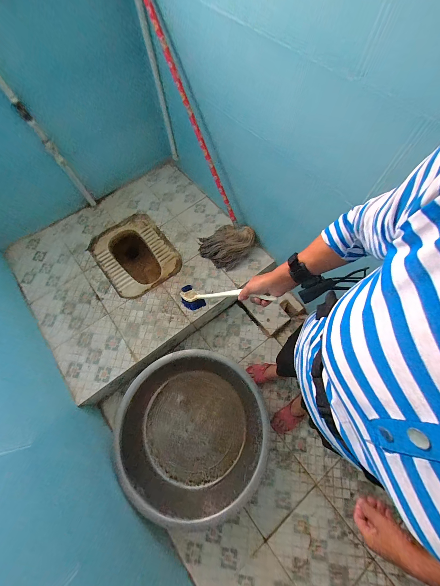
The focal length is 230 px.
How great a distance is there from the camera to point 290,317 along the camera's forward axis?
1290 mm

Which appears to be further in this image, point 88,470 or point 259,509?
point 259,509

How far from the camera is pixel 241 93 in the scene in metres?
0.810

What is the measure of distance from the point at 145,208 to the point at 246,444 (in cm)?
141.1

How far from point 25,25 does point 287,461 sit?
2275mm

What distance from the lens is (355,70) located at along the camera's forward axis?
504mm

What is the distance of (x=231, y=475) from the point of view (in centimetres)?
100.6

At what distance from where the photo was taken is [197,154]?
1096mm

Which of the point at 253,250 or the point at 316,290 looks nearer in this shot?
the point at 316,290

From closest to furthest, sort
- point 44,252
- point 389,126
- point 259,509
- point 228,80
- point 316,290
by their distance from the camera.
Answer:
1. point 316,290
2. point 389,126
3. point 228,80
4. point 259,509
5. point 44,252

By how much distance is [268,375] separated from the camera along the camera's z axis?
3.742ft

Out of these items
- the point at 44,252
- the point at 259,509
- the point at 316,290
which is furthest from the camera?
the point at 44,252

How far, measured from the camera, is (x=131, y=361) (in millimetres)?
1073

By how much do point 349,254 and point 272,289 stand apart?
0.168 metres

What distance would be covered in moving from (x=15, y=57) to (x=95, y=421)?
1734 mm

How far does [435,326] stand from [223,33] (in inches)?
39.01

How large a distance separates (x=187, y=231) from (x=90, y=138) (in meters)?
0.776

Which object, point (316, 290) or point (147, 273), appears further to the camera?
point (147, 273)

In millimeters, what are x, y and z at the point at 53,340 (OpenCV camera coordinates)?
(-790, 226, 1113)

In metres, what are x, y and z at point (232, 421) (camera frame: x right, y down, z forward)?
(0.057, 0.613, 1.114)

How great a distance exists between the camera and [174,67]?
2.887 ft

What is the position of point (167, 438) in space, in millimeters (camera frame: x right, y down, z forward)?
(-245, 684, 1098)

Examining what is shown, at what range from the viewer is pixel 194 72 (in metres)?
0.905
